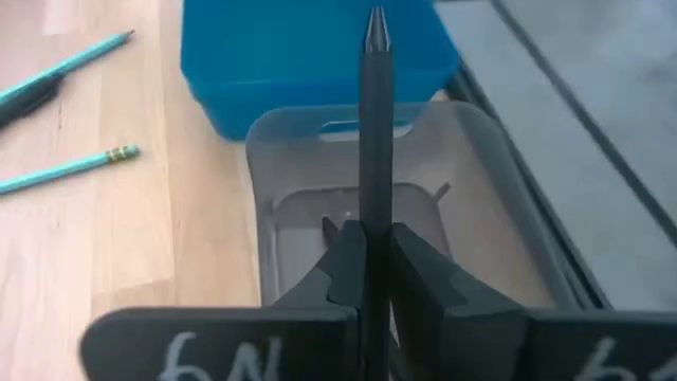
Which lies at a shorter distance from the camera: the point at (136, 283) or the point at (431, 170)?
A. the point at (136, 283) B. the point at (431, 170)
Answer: A
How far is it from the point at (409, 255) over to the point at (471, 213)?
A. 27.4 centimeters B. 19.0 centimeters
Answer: B
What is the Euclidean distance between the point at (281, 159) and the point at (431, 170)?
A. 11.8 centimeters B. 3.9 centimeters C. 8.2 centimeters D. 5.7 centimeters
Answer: A
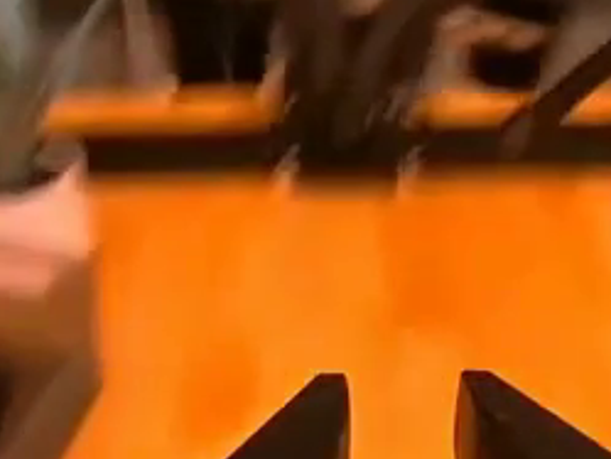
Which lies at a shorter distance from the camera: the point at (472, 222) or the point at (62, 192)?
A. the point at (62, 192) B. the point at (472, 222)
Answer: A
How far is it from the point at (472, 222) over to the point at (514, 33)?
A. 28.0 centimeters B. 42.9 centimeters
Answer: A
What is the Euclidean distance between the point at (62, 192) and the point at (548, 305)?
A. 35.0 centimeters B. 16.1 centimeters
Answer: A
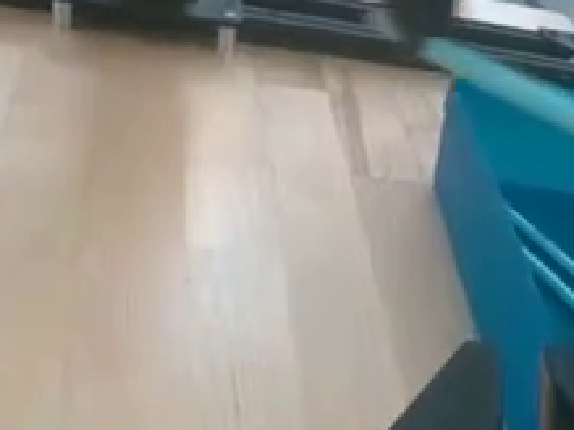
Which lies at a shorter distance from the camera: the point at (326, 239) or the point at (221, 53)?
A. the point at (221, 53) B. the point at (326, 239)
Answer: B
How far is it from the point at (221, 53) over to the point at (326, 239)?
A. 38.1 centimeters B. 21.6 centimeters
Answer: B
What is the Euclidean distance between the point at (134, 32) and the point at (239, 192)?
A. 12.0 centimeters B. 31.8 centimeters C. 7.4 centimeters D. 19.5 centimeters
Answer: D
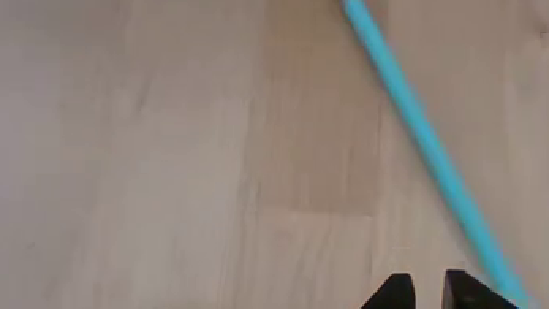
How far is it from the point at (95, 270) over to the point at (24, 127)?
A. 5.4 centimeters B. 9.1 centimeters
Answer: A
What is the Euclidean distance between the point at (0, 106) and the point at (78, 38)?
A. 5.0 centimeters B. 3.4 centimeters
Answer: B
